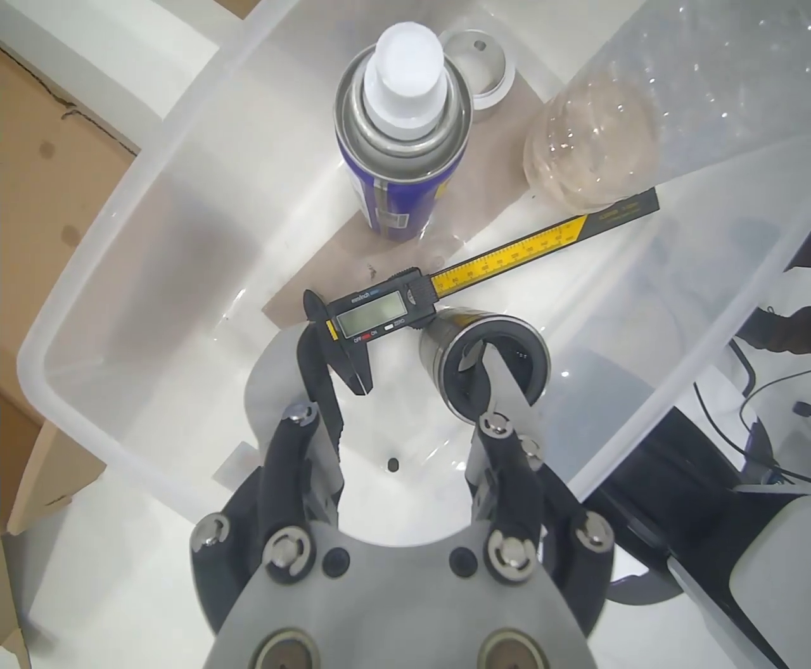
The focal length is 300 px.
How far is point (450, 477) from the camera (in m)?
0.219
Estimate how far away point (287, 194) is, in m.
0.181
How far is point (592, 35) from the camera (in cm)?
17.3
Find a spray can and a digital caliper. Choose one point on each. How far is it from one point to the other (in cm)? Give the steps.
Spray can: pixel (406, 158), depth: about 9.0 cm
Digital caliper: pixel (381, 310), depth: about 18.0 cm
Difference across the image: about 3.8 cm
Depth difference = 18.0 - 9.0 = 9.0 cm
Total distance = sqrt(difference across the image^2 + depth difference^2) = sqrt(3.8^2 + 9.0^2) = 9.8 cm
